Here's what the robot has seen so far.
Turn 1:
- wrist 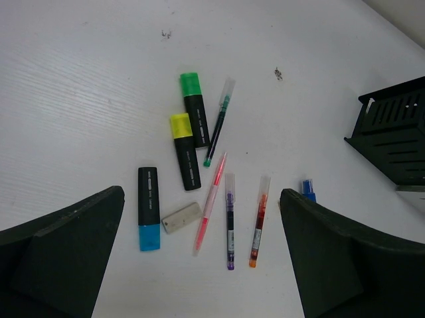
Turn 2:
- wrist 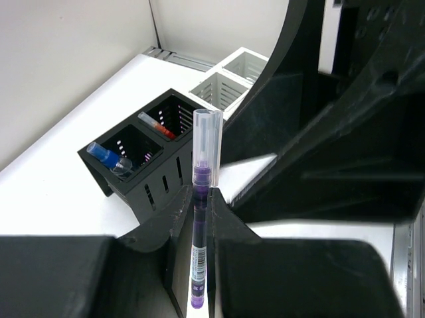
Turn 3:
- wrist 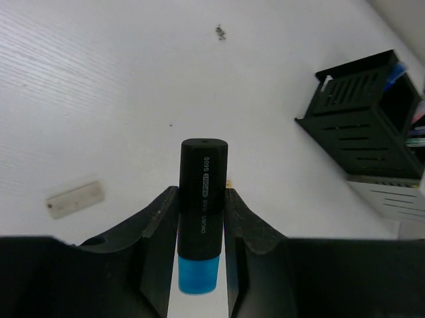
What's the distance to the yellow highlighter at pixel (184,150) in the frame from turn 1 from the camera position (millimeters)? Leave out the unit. 348
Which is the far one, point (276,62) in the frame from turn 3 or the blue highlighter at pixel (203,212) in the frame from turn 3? point (276,62) in the frame from turn 3
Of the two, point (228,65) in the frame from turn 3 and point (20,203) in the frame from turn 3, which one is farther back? point (228,65) in the frame from turn 3
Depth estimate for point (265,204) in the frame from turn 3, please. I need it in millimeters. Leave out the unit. 415
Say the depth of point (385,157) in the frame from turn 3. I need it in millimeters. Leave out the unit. 409
